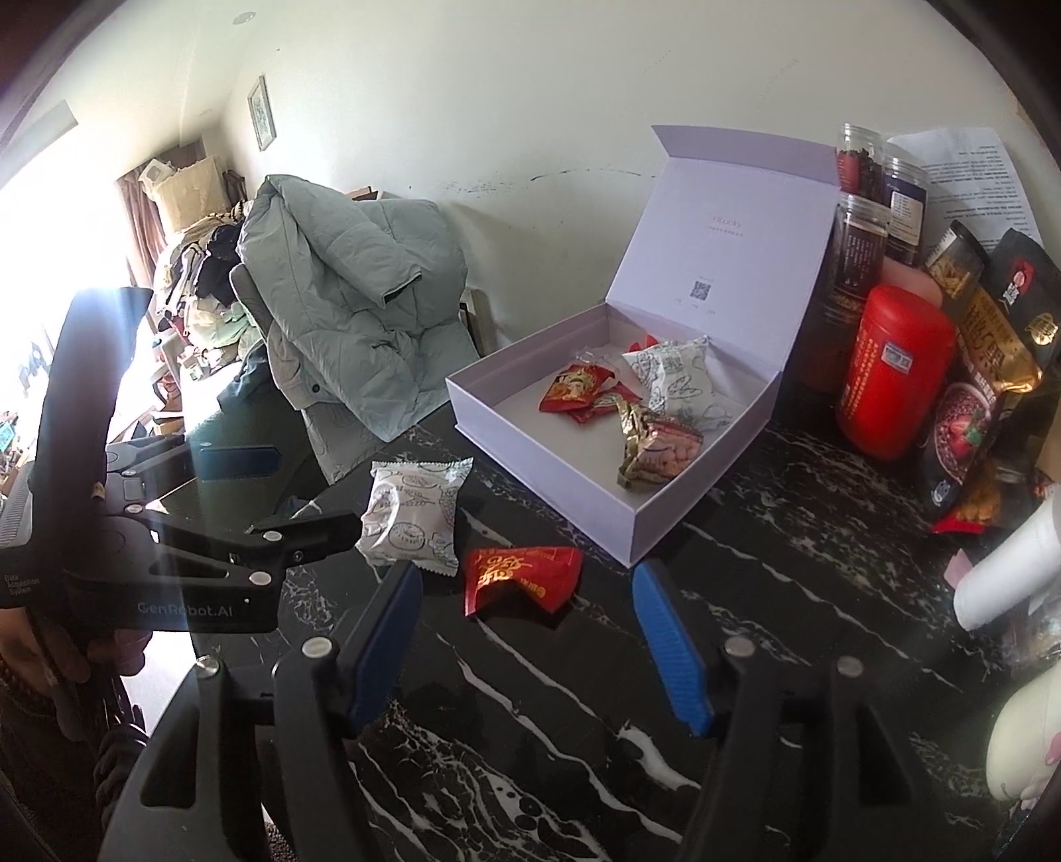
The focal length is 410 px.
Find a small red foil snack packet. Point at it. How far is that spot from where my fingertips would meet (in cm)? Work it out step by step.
Where the fingertips would meet: at (530, 571), depth ≈ 12.9 cm
Small red foil snack packet: at (547, 573), depth ≈ 25.1 cm
Forward = object depth − fingertip depth = 25.1 − 12.9 = 12.2 cm
Right of the fingertips ≈ 1.2 cm
Down from the fingertips ≈ 3.6 cm
Total distance = √(forward² + right² + down²) = √(12.2² + 1.2² + 3.6²) = 12.8 cm
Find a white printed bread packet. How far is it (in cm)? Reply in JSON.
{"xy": [410, 513], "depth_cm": 27.6}
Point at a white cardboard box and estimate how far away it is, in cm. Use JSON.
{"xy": [735, 225], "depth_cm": 33.8}
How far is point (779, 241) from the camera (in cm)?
30.5
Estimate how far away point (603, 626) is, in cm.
24.2
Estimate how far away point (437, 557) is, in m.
0.268
